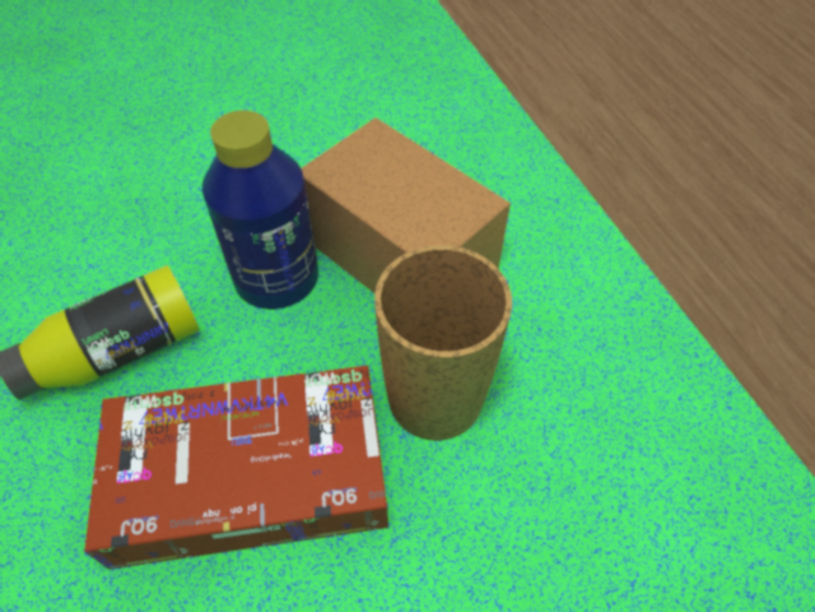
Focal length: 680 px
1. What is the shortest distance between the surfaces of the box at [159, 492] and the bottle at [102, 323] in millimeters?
27
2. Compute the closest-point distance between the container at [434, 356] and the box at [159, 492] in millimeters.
7
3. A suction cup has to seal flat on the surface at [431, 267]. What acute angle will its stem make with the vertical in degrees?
89
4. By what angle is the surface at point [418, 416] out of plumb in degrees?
4
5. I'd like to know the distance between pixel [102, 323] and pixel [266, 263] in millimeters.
96
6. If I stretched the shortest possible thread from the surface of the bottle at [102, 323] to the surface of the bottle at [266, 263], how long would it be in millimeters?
32
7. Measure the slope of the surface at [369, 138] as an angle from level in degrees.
0
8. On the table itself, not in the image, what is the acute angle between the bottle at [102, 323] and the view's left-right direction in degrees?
32
